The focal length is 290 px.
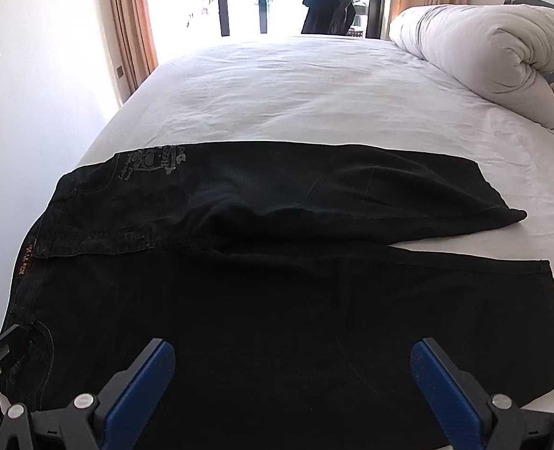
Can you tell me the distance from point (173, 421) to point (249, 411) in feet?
0.21

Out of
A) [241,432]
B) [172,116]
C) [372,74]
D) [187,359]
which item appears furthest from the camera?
[372,74]

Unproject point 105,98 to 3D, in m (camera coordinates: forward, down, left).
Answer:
(1.799, -1.010, 1.324)

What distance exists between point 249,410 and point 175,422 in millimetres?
64

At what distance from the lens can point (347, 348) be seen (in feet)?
0.76

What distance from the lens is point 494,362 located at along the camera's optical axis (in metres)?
0.21

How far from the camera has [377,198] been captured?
36.3cm

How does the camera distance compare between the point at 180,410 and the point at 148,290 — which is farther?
the point at 148,290

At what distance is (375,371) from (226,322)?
0.459 ft

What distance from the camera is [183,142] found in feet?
1.68

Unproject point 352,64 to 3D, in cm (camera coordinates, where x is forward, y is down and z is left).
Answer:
(90.5, -58.5, -25.8)

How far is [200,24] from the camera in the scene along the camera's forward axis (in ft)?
8.39

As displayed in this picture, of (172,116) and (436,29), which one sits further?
(436,29)

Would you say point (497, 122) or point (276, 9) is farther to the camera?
point (276, 9)

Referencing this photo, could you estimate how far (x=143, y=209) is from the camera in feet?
1.11

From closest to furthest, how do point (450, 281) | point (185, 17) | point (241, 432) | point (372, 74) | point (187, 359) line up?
point (241, 432) < point (187, 359) < point (450, 281) < point (372, 74) < point (185, 17)

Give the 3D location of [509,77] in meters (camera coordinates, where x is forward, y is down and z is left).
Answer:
(0.673, -0.556, -0.800)

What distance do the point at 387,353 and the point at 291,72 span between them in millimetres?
821

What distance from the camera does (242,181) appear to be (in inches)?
14.50

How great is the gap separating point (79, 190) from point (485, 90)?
1221 millimetres

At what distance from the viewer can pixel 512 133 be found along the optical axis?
0.62 metres

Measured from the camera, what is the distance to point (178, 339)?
234mm

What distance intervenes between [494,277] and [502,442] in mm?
328
